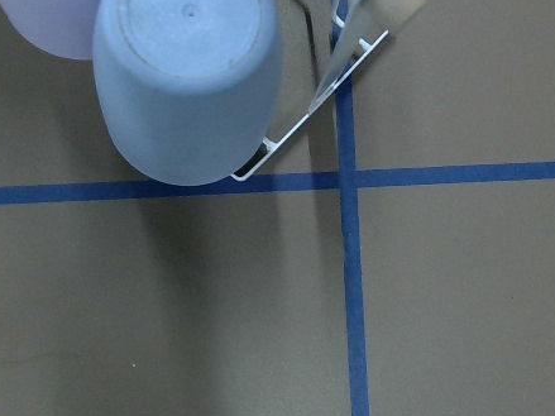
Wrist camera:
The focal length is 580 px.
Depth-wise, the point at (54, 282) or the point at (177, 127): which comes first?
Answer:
the point at (177, 127)
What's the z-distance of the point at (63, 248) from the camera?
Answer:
~0.331m
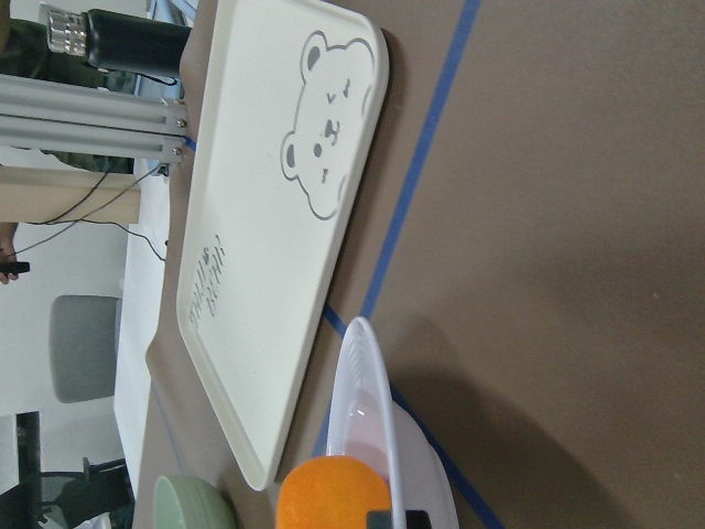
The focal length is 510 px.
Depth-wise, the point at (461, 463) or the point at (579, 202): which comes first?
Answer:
the point at (579, 202)
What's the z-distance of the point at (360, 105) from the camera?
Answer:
~0.307m
